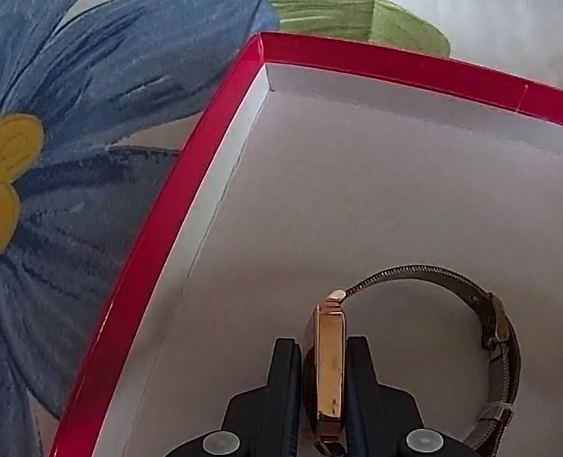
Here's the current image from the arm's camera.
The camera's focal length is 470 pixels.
Query: Out of the red box at pixel 188,170 and the wristwatch at pixel 329,375, which one is the farther away?
Result: red box
Query: Estimate the distance between the camera and the spot at 155,248. I need it in mm. Leave out the unit.
Result: 125
Query: how much farther is the spot at 307,134 compared to the spot at 166,438
I need it in mm. Leave out the unit.
Result: 44
Query: Tell me the distance from the viewpoint to the spot at 143,379. I need it in mm. Leave out the unit.
Result: 125
